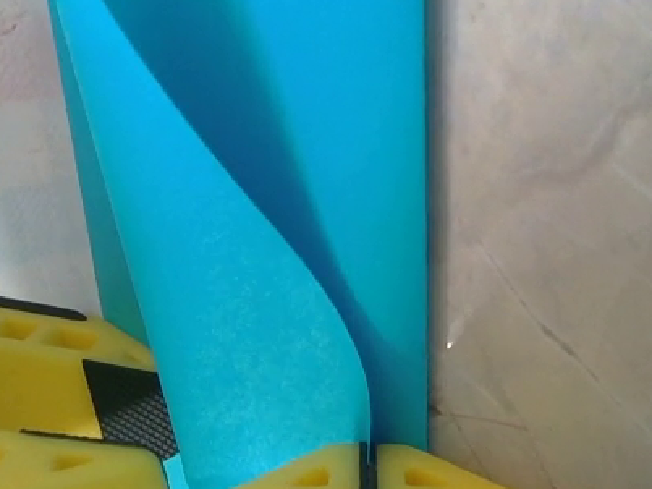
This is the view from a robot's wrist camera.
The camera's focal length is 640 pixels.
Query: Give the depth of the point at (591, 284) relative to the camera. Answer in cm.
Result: 6.7 cm
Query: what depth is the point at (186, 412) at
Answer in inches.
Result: 4.3 in
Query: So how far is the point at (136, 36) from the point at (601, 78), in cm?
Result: 6.9 cm
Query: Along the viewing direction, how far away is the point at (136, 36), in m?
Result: 0.097 m
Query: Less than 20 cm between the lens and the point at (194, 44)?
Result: Yes
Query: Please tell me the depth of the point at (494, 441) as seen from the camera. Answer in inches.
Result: 3.2 in
